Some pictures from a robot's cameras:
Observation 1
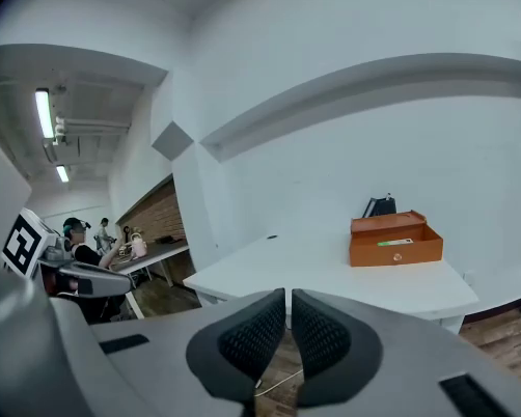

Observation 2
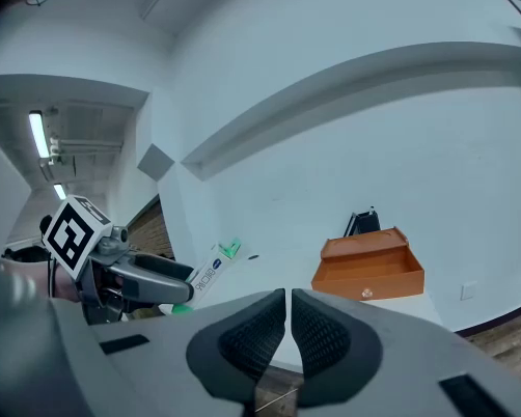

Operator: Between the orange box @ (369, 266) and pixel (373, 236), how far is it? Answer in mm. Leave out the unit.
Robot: 113
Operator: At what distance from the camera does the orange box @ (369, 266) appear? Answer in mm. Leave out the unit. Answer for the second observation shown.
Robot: 390
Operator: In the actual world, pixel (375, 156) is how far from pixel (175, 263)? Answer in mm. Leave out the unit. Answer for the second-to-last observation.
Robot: 2696
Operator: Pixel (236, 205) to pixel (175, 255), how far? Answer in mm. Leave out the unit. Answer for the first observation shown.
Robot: 1603
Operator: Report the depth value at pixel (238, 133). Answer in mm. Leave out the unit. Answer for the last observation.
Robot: 958
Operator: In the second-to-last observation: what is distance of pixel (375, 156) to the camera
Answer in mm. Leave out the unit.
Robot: 645
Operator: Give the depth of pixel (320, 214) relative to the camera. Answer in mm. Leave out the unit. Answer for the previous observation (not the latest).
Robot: 861
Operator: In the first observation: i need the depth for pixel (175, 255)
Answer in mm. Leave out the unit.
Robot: 2173
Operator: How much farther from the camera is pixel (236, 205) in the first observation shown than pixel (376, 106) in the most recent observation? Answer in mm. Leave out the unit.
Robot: 675
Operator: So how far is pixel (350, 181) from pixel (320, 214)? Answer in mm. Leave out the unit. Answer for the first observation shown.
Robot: 250
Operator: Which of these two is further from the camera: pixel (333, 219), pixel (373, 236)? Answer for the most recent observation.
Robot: pixel (333, 219)
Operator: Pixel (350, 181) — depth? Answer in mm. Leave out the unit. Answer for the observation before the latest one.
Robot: 738
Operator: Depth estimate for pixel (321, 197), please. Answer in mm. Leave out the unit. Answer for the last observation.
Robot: 763
